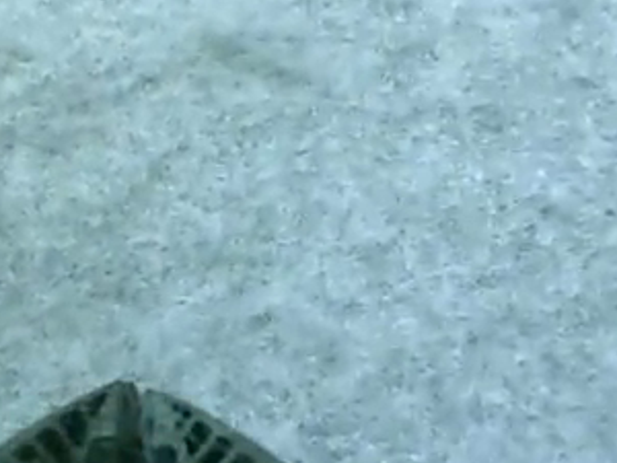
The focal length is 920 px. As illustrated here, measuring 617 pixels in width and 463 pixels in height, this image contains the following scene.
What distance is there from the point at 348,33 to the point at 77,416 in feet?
0.375

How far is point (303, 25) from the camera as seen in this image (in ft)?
0.664

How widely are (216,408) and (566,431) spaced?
6.1 centimetres

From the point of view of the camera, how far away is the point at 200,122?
191 millimetres

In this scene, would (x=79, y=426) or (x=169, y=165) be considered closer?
(x=79, y=426)

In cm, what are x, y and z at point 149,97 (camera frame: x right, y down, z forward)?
(-3.3, -2.8, 19.3)

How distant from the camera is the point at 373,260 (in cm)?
18.0

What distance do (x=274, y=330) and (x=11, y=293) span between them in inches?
2.01

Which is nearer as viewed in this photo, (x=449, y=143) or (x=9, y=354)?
(x=9, y=354)

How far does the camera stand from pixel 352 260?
7.09 inches

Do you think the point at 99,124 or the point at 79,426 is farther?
the point at 99,124

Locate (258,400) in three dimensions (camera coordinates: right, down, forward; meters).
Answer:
(-0.009, 0.031, 0.168)

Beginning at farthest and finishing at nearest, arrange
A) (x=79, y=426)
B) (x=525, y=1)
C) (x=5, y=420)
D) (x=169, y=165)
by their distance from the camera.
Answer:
1. (x=525, y=1)
2. (x=169, y=165)
3. (x=5, y=420)
4. (x=79, y=426)

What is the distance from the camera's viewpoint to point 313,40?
0.659ft

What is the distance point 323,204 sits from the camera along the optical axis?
0.185 m

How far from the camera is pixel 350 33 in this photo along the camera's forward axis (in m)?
0.202

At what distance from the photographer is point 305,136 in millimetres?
191

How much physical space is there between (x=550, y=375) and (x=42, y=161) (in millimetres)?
106

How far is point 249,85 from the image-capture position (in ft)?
0.641

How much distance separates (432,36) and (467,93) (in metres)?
0.016

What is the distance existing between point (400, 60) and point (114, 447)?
116 mm

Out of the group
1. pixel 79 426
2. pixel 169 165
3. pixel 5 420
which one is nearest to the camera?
pixel 79 426

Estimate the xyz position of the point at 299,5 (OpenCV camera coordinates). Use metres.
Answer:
(-0.002, -0.050, 0.205)
